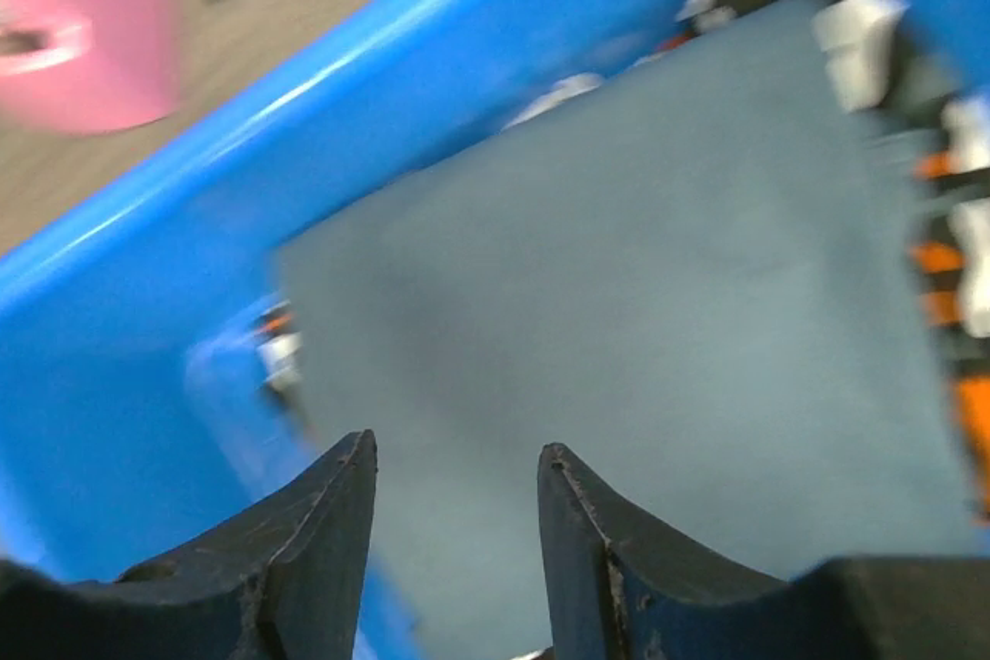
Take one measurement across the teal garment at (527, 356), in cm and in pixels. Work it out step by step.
Actual size ≈ 24.6 cm
Endpoints: (307, 408), (912, 268)
Size in the image = √((912 - 307)² + (408 - 268)²) = 621 px
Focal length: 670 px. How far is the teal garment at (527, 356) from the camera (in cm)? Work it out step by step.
Depth = focal length × actual size / size in the image = 670 × 24.6 / 621 = 26.5 cm
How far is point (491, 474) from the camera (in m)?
0.288
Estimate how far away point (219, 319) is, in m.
0.343
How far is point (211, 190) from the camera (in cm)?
23.3
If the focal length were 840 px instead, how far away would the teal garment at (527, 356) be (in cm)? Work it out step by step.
Depth = focal length × actual size / size in the image = 840 × 24.6 / 621 = 33.3 cm
